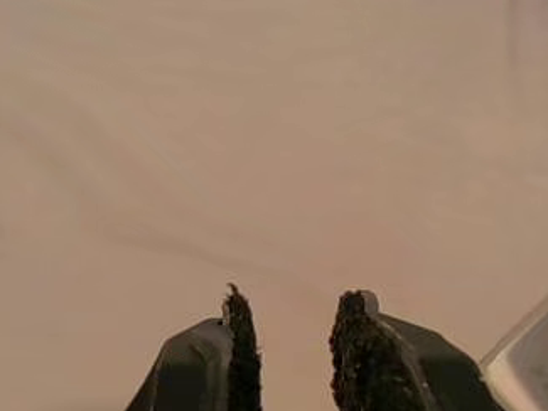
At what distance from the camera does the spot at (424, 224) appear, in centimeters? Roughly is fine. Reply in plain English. It's roughly 34 centimeters from the lens.
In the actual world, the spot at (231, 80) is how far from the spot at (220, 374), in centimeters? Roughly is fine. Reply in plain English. Best guess: 31 centimeters.
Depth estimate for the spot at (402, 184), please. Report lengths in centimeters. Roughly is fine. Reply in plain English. Estimated at 35 centimeters.
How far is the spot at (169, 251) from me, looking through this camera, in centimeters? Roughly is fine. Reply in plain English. The spot at (169, 251) sits about 31 centimeters away.
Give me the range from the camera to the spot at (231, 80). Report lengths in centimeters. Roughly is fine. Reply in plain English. I'd estimate 37 centimeters.
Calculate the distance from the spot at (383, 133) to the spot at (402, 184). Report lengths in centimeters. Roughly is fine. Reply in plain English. Roughly 3 centimeters.
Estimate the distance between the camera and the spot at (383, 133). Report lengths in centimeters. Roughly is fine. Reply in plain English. Roughly 37 centimeters.
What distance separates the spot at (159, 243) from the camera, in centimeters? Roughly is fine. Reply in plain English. The spot at (159, 243) sits about 31 centimeters away.
